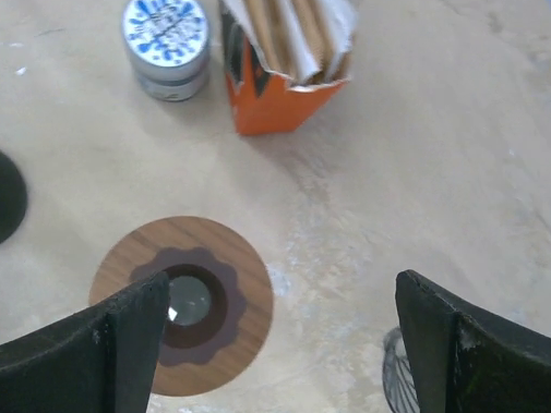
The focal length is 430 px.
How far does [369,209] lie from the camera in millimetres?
411

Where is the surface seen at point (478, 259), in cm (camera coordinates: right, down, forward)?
(20.7, 5.5, 42.9)

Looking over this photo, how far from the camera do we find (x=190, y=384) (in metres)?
0.23

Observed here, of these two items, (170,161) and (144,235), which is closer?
(144,235)

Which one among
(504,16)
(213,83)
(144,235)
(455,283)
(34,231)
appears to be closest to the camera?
(144,235)

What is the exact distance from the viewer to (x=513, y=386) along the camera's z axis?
71 millimetres

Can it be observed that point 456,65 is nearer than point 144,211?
No

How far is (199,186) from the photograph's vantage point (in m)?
0.38

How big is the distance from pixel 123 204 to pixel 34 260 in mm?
85

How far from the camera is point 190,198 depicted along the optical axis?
381 millimetres

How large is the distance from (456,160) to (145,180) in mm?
302

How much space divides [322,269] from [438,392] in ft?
0.96

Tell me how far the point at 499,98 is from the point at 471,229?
142mm

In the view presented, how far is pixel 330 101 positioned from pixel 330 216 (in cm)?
10.9

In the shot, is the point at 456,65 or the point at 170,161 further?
the point at 456,65

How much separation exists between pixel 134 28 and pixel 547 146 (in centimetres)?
42.1

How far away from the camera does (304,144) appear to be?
0.40 meters

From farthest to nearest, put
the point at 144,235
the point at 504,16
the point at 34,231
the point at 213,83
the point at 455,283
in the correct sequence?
the point at 504,16, the point at 455,283, the point at 213,83, the point at 34,231, the point at 144,235

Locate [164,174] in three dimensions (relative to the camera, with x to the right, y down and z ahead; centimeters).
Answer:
(-9.7, -2.7, 37.8)

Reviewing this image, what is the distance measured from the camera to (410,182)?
0.42m

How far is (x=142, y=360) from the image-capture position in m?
0.12

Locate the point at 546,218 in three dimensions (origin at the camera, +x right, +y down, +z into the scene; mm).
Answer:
(289, 13, 447)

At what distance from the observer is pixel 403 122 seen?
0.42 meters
